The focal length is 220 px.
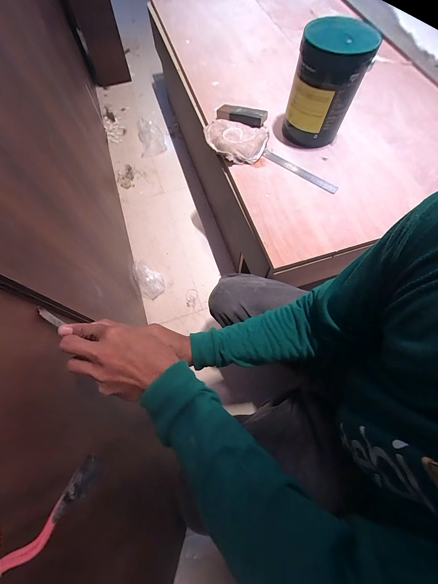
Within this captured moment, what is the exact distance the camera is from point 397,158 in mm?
632

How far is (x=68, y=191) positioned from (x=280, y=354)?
1.876 feet

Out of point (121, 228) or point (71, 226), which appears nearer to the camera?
point (71, 226)

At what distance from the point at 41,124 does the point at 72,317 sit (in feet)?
1.46

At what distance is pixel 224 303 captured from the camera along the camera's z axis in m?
0.50

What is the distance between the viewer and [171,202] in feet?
3.35

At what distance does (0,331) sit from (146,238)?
782mm

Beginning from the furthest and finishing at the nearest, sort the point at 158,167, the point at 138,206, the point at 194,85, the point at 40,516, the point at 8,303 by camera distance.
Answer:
1. the point at 158,167
2. the point at 138,206
3. the point at 194,85
4. the point at 8,303
5. the point at 40,516

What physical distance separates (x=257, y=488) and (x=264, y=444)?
0.796 feet

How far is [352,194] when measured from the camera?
572 millimetres

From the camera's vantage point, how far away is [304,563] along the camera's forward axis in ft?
0.56

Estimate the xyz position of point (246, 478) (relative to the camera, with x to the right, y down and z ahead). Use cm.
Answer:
(2.5, 17.3, 20.6)

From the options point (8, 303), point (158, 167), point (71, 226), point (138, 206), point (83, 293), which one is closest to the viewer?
point (8, 303)

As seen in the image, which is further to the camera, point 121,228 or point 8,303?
point 121,228

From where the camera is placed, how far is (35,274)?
0.944 feet

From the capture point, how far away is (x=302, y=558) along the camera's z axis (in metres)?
0.17

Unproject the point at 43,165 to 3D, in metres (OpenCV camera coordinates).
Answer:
(-0.335, -0.241, 0.424)

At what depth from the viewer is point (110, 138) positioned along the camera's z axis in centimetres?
119.6

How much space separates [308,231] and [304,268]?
91 millimetres

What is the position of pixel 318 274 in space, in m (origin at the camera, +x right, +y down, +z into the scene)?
(0.280, -0.050, 0.626)

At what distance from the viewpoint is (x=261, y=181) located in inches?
23.91

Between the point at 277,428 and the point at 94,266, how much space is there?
50.8cm

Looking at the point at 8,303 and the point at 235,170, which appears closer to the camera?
the point at 8,303
